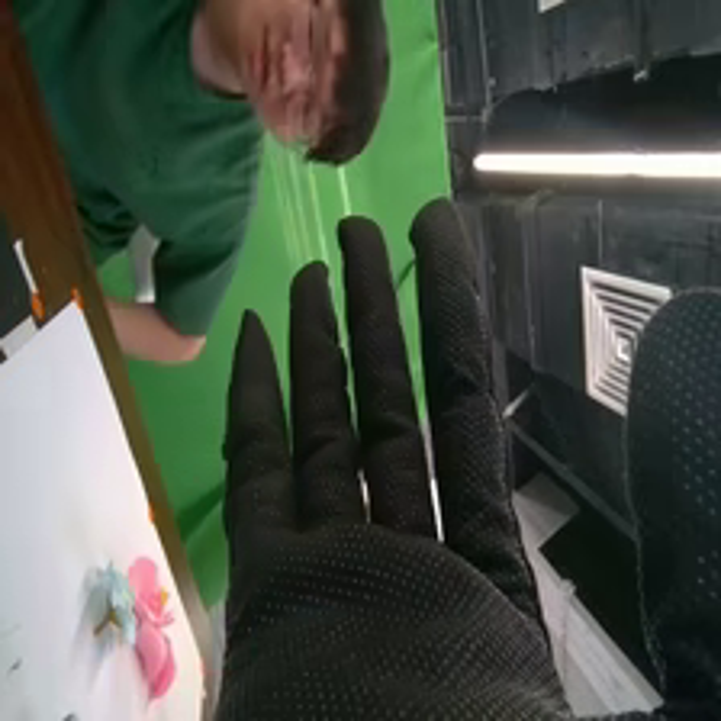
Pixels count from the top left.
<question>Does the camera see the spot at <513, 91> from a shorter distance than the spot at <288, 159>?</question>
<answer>no</answer>
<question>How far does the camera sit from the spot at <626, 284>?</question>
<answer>1.8 metres</answer>
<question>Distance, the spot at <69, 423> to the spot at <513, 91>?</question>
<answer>2.4 metres</answer>
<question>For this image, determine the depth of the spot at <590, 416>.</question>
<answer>2.5 metres</answer>
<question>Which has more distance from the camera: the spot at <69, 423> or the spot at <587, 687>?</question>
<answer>the spot at <587, 687></answer>
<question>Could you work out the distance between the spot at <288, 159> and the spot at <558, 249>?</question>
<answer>1.7 metres</answer>
